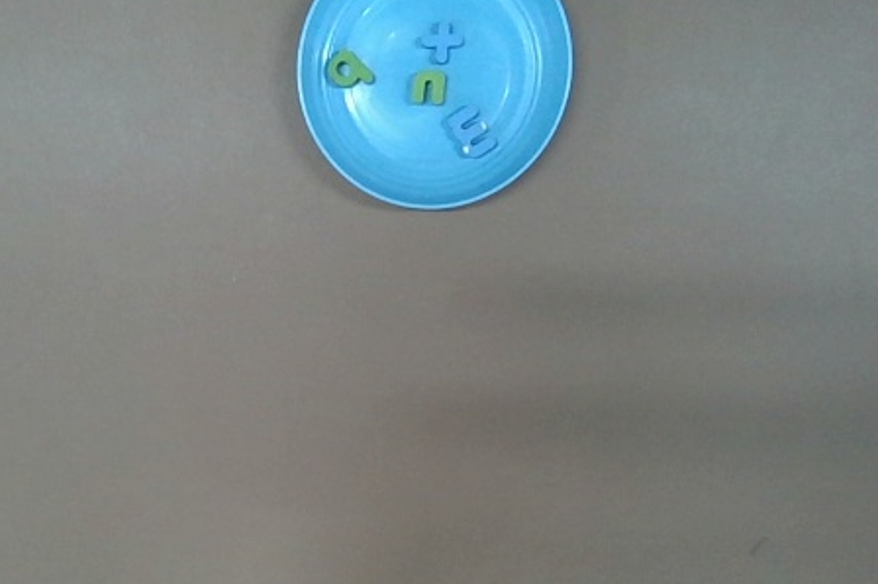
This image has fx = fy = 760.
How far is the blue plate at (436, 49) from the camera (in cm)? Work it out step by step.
Real span ≈ 19.8 cm
Opposite edges: (298, 65), (571, 65)
Span in the image = 571 − 298 = 273 px
Distance from the camera = focal length × real span ÷ span in the image = 760 × 19.8 ÷ 273 = 55.1 cm
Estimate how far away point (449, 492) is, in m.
0.647
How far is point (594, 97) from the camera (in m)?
0.573
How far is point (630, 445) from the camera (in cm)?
63.1
